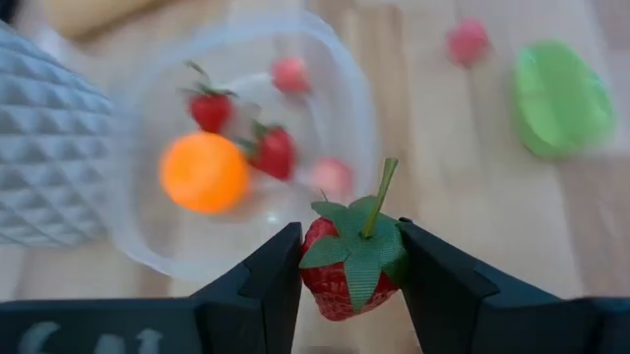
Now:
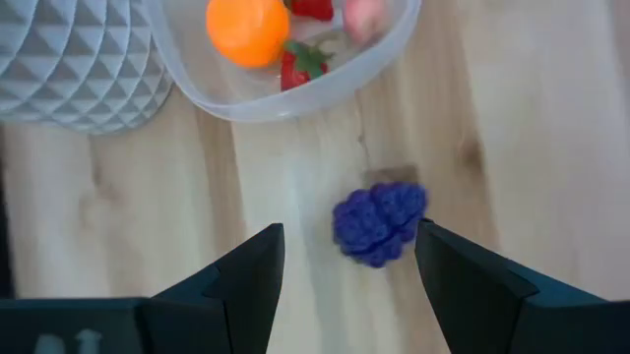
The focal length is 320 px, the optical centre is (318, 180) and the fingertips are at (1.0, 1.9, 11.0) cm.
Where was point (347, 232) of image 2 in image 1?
out of view
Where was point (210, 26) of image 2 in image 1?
[165, 180]
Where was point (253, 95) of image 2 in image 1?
[203, 240]
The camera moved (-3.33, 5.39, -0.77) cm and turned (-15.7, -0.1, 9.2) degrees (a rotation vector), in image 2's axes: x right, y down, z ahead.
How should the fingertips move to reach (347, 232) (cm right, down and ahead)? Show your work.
Match in image 1: out of view, so can't triangulate
Estimated depth ≈ 18.8 cm
Right of the camera = (x − centre x) × depth / focal length = (347 − 318) × 18.8 / 320 = 1.7 cm
Down from the camera = (y − centre y) × depth / focal length = (232 − 180) × 18.8 / 320 = 3.1 cm
Offset = (right, down, depth) − fingertips = (1.7, 3.1, 18.8) − (1.0, 1.9, 11.0) = (0.7, 1.2, 7.8) cm
Would closing now pinch that exact spot? no
